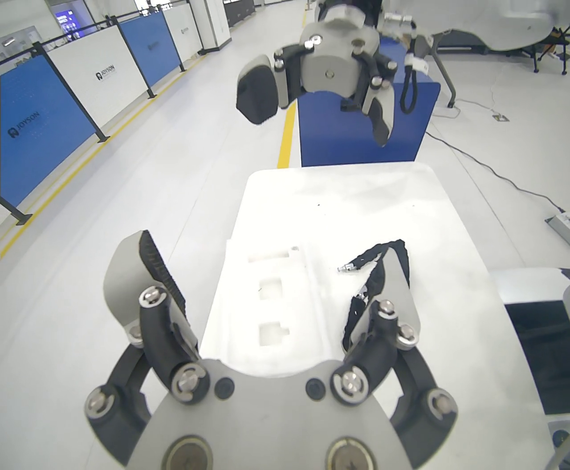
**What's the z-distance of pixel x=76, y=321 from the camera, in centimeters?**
120.0 cm

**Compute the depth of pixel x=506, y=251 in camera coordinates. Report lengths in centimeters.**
106.0 cm

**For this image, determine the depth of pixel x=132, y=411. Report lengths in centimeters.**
6.1 cm

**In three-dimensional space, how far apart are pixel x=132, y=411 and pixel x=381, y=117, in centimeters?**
23.6 cm

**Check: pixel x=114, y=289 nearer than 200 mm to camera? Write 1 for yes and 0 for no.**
1

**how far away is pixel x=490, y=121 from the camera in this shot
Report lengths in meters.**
1.771 m

